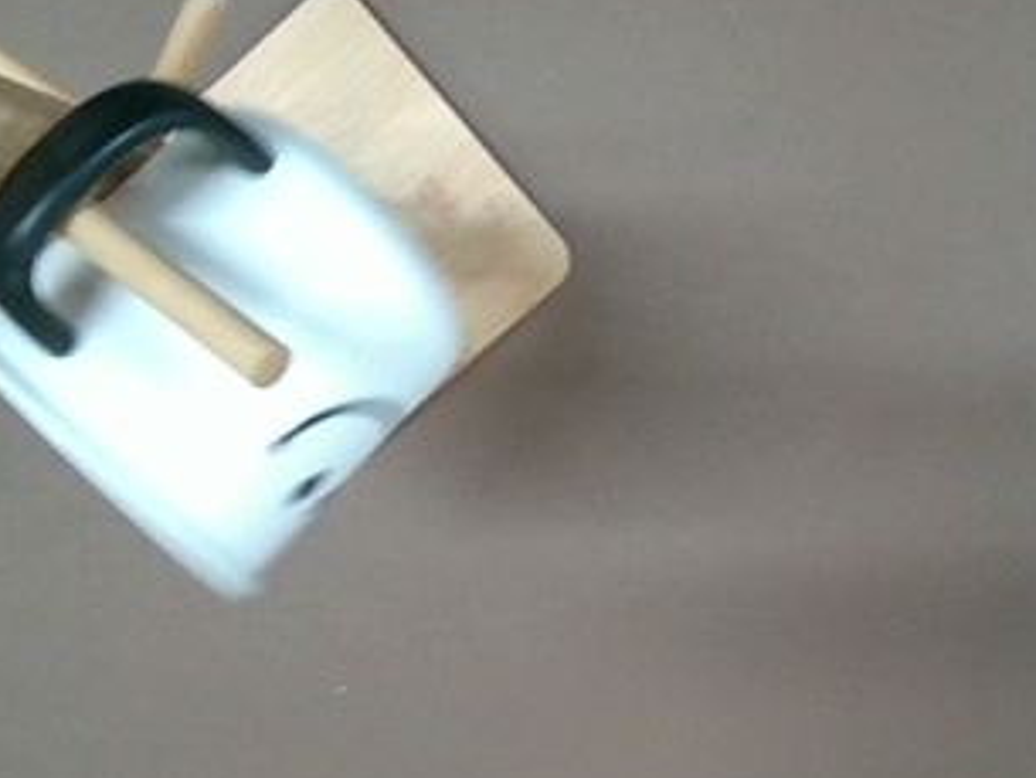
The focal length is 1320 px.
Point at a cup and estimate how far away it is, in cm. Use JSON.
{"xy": [222, 463], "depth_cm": 29.3}
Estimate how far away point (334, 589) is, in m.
0.588
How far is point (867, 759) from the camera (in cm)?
58.9
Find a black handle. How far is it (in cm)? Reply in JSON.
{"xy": [79, 154], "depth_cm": 26.1}
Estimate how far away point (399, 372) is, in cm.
31.3
